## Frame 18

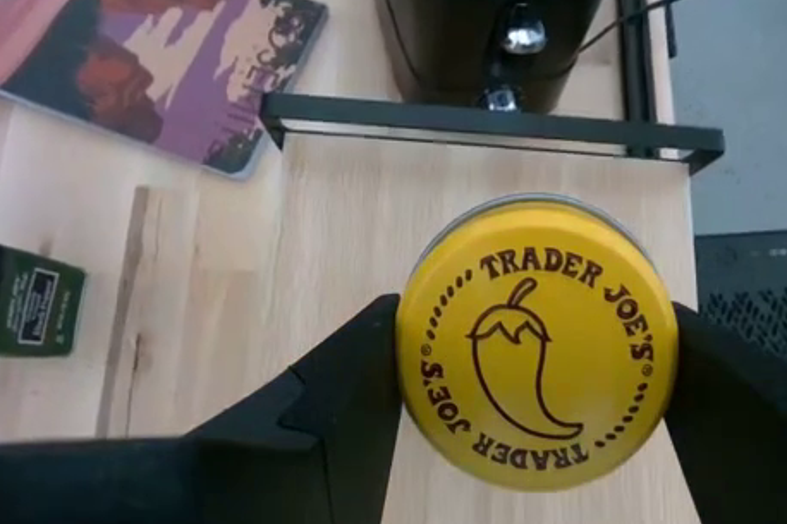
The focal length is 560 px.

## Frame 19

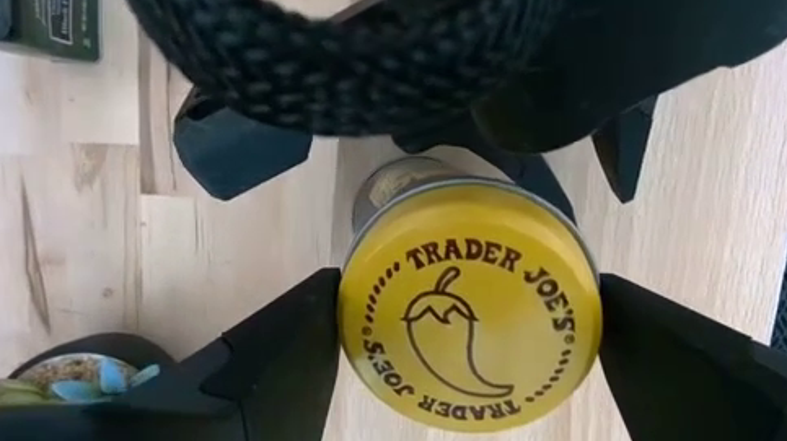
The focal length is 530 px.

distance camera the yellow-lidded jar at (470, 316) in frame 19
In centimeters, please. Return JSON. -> {"value_cm": 9.4}
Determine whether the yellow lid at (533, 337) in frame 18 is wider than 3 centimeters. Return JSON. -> {"value": true}
